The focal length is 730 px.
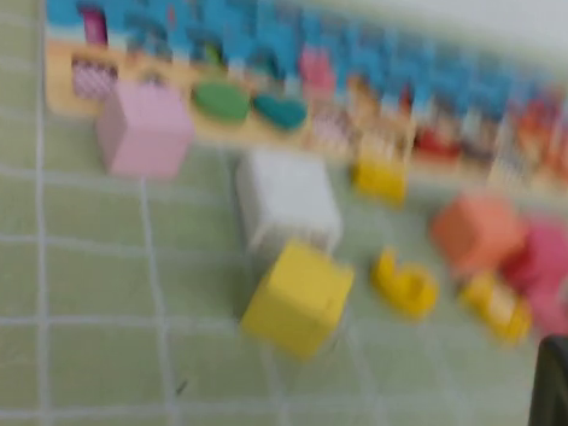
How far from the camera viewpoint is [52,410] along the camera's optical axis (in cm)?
27.9

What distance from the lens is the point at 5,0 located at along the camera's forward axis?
42.6 centimetres

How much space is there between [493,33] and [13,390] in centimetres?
59.4

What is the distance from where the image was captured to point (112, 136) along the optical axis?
35.3cm

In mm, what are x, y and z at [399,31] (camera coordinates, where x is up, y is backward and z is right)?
(157, -632, 100)

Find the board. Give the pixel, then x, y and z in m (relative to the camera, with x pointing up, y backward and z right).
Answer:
(325, 76), at (0.095, -0.507, 0.028)

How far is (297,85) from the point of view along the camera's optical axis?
0.49 meters

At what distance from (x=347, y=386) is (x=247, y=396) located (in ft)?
0.17

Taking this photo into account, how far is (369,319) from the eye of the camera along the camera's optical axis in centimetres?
37.5

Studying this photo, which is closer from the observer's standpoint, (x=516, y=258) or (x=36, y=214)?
(x=36, y=214)

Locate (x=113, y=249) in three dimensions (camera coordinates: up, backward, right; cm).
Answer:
(-1.7, -34.0, -7.8)

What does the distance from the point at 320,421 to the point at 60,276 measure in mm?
128

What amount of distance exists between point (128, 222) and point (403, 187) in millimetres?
174

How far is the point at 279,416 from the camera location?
0.32m

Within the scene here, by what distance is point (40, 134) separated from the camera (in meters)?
0.37

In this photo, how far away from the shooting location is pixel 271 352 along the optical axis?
1.103 ft

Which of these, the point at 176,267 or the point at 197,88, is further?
the point at 197,88
